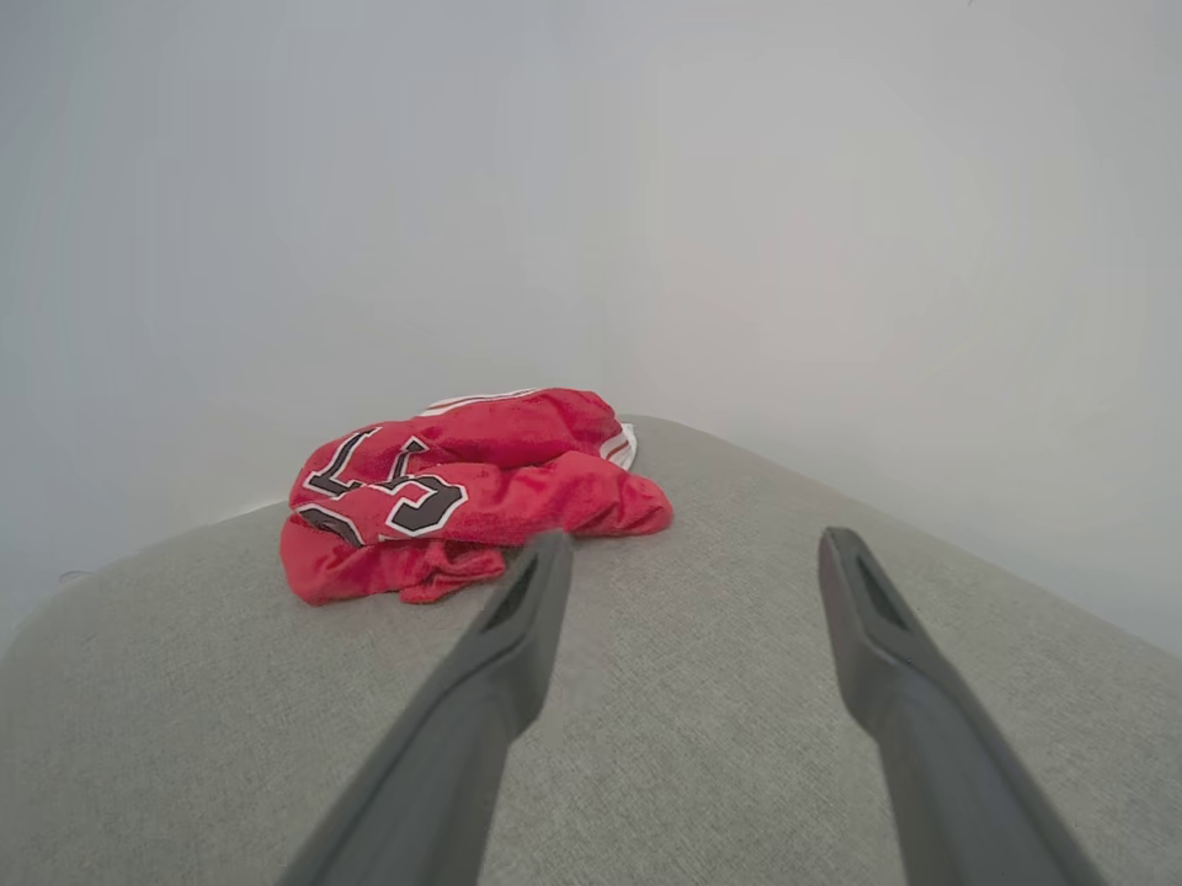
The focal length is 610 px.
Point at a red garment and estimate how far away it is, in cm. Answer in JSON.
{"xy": [437, 487], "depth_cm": 34.3}
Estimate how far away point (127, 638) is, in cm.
32.7
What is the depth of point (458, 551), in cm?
33.9
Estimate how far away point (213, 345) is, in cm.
72.5
